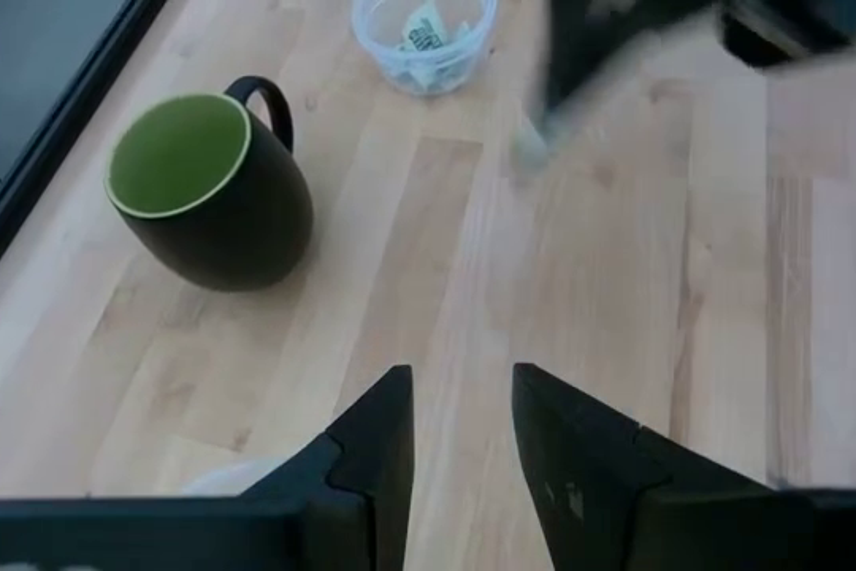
Operator: Let's figure out how wide the mug at 214,159 is.
a: 10 centimetres b: 18 centimetres
Robot: a
